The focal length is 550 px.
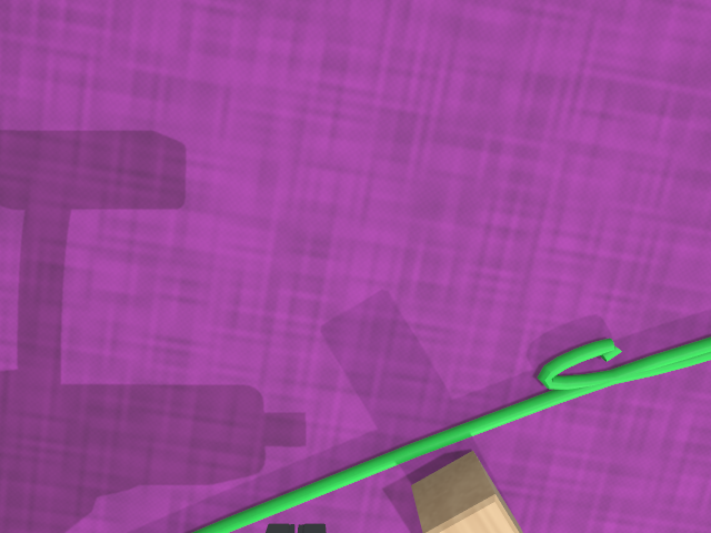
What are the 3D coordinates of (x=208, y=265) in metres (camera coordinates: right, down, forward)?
(-0.057, 0.000, 0.211)

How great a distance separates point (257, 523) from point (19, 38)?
8.24 inches

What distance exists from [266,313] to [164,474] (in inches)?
3.17

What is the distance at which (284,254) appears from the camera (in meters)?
0.211

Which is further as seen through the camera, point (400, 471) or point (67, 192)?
point (400, 471)

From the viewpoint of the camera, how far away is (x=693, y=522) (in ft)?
0.775

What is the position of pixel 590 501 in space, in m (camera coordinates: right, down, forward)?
(0.099, 0.099, 0.233)

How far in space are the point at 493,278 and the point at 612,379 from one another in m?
0.062

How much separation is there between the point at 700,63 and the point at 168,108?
19.7 centimetres

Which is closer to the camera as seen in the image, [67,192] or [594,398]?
[67,192]

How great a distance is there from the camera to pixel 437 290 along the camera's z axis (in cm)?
21.6

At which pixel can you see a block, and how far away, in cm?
(462,501), 20.1 cm

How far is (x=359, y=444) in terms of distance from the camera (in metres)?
0.225

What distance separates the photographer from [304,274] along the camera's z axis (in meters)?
0.213

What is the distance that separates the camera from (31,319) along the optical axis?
21.1 cm

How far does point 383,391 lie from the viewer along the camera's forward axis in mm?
222

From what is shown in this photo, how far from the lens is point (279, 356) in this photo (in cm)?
21.8
